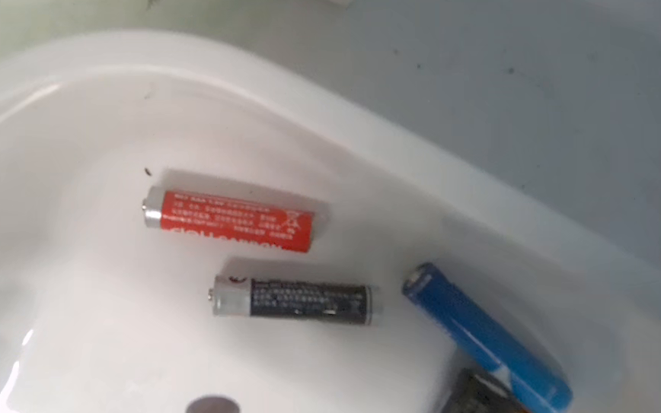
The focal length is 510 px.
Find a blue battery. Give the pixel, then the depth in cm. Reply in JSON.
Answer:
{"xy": [486, 335], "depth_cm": 14.2}

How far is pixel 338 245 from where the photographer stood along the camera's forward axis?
0.462ft

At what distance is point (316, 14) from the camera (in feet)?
0.45

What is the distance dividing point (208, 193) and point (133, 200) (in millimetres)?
21

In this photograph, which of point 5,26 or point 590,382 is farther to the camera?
point 590,382

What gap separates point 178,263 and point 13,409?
0.06m

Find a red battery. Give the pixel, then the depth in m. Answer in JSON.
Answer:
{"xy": [228, 221], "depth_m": 0.129}

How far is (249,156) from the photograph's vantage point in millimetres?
136

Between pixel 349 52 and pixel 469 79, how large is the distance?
0.03 meters

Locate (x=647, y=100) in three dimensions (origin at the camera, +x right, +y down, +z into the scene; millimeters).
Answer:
(76, -26, 152)

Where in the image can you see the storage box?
[98, 46]

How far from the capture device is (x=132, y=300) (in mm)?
132

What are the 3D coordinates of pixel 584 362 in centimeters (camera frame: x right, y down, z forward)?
(6.2, 3.7, 15.5)

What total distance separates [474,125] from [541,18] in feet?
0.10

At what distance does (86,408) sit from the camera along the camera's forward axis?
13.2 cm

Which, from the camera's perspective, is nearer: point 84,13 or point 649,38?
point 84,13

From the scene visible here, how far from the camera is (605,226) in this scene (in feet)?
0.50

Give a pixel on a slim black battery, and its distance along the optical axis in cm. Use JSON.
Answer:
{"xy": [296, 301], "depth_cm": 13.2}

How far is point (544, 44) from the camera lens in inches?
5.76

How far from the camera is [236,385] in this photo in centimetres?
14.0
